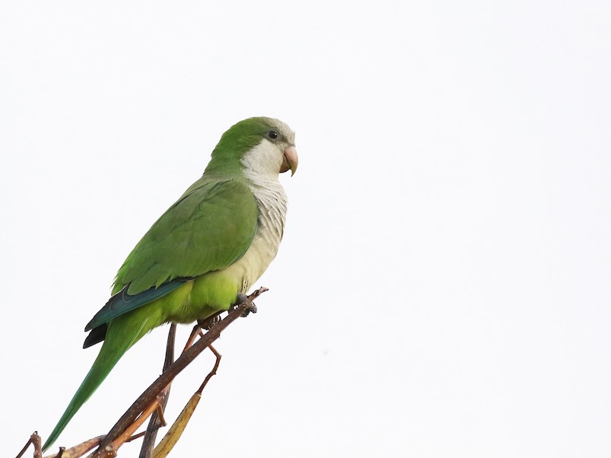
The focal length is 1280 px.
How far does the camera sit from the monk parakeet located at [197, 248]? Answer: 87.4 centimeters.
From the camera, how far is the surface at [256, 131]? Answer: 101.8 centimeters.
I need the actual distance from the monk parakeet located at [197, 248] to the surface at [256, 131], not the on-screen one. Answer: 18.1 centimeters.
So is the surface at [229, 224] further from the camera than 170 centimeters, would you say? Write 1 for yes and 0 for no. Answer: 0
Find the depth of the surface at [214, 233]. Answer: 88.6 centimeters.
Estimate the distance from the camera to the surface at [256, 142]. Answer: 101.6 centimeters.
